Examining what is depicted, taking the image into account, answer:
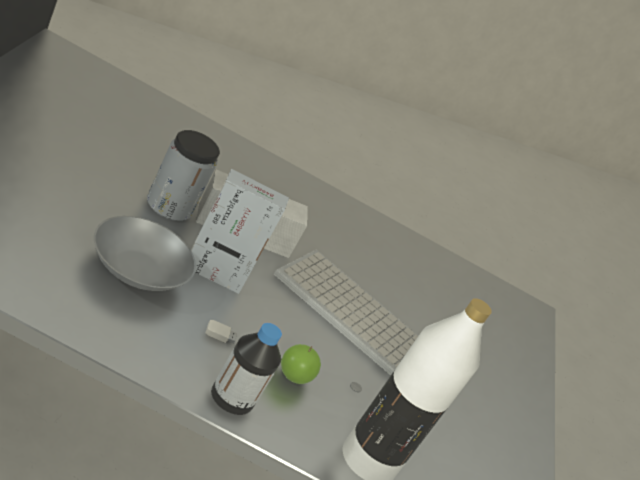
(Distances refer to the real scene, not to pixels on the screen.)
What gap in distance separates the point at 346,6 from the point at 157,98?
2.030 metres

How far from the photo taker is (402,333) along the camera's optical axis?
1678 mm

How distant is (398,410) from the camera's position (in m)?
1.321

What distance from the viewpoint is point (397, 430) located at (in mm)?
1333

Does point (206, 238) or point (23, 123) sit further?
point (23, 123)

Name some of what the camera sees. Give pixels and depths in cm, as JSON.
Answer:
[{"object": "keyboard", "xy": [349, 309], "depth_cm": 166.4}, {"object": "jar", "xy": [183, 175], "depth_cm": 160.2}]

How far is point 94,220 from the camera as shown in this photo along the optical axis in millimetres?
1563

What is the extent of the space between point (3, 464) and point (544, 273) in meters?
2.216

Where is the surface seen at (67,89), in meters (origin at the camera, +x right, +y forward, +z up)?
(-0.469, 1.831, 0.280)

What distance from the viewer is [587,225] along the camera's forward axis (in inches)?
160.88

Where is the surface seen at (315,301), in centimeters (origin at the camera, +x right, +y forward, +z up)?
(-0.7, 164.0, -10.2)

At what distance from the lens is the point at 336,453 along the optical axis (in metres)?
1.401

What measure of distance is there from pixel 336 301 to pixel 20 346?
0.848m

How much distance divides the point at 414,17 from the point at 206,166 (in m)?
2.517

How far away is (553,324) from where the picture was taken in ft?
6.487

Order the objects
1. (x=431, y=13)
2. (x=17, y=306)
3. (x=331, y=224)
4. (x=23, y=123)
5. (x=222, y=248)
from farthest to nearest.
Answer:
(x=431, y=13)
(x=331, y=224)
(x=23, y=123)
(x=222, y=248)
(x=17, y=306)

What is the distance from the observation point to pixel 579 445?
2826mm

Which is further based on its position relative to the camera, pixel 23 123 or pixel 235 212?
pixel 23 123
